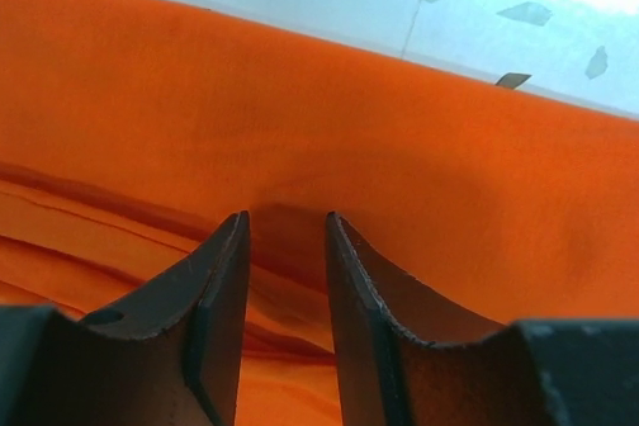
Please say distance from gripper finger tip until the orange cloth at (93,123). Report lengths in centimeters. 6.7 cm
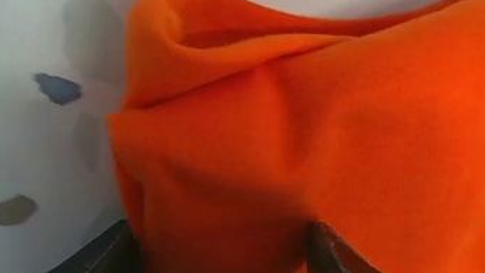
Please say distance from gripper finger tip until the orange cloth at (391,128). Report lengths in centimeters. 5.2 cm
